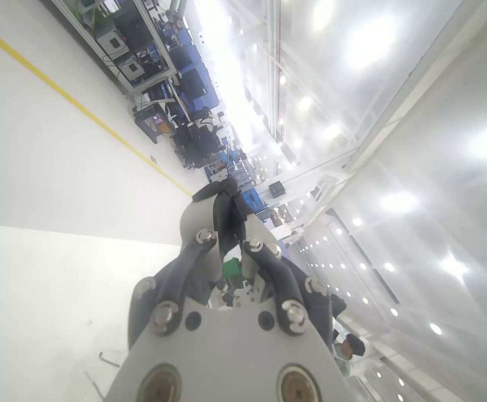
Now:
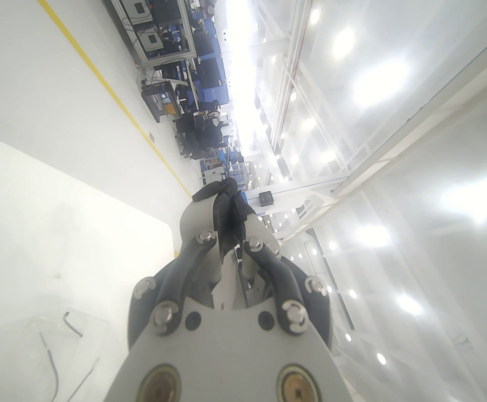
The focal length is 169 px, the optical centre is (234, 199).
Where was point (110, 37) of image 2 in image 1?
[96, 77]
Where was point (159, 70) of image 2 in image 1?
[146, 94]
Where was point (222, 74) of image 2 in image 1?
[205, 80]
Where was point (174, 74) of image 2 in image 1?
[160, 93]
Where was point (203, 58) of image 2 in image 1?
[183, 71]
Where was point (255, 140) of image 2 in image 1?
[254, 133]
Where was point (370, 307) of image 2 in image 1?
[412, 278]
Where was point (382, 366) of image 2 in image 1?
[438, 336]
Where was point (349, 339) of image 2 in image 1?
[395, 314]
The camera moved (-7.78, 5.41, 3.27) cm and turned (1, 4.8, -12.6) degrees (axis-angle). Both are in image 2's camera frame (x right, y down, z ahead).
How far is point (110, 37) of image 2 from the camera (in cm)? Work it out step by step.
Match in image 1: (96, 77)
Lens distortion: small
Corrected for the turn = (96, 77) rotated by (-1, -4.8, 12.6) degrees = (105, 43)
Shift in y = 43 - 37 = 6 px, too small to triangulate
Depth ≈ 194.9 cm
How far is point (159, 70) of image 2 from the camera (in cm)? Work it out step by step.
Match in image 1: (146, 94)
Lens distortion: small
Corrected for the turn = (146, 94) rotated by (-1, -4.8, 12.6) degrees = (155, 75)
Shift in y = 75 - 70 = 5 px, too small to triangulate
Depth ≈ 271.0 cm
